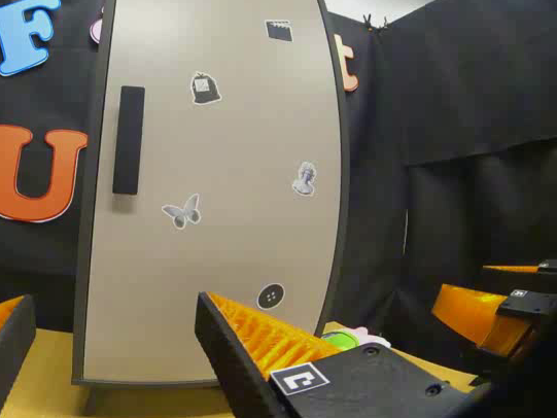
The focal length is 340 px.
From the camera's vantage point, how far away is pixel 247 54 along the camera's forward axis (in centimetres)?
44.4

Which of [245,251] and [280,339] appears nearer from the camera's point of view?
[280,339]

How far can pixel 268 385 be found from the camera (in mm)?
95

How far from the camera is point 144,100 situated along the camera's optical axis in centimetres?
37.5

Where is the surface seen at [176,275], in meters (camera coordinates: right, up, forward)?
(-0.127, -0.102, 0.414)

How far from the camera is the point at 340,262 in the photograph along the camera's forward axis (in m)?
0.545

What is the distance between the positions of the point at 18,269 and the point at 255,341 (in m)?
0.815

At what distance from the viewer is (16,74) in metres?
0.636

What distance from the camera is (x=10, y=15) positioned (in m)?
0.598

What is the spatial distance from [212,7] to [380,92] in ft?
3.238

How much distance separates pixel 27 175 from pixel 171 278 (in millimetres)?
579

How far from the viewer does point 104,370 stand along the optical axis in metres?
0.382

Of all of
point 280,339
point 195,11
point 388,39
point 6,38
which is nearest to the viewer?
point 280,339

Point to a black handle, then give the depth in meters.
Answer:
(129, 139), 0.362 meters

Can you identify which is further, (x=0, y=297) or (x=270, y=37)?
(x=0, y=297)

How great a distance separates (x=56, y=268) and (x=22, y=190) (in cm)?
25.0

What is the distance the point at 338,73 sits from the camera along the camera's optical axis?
0.521m

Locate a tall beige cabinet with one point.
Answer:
[211,172]

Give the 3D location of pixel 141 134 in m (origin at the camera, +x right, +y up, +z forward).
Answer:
(-0.167, 0.105, 0.369)
